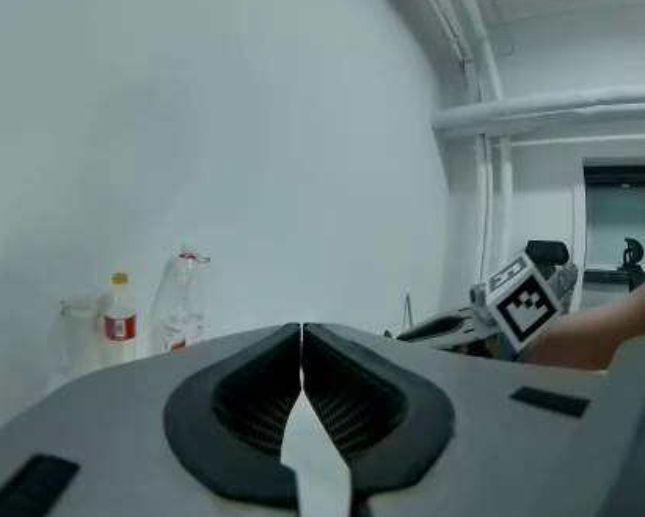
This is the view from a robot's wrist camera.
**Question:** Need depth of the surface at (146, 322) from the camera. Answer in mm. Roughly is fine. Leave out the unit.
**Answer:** 470

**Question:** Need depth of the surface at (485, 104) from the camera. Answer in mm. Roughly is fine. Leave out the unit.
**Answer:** 1388

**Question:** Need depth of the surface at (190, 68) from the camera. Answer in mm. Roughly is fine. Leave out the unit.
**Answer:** 413

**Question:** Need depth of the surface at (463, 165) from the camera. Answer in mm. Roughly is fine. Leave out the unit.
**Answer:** 2036

